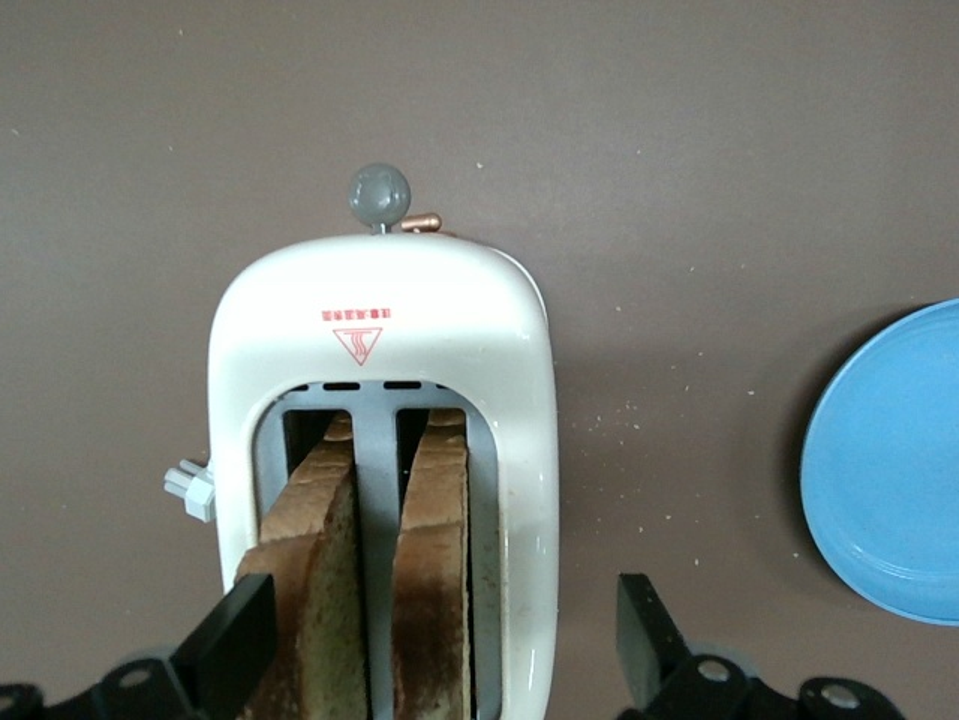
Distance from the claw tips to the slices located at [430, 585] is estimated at 16 millimeters.
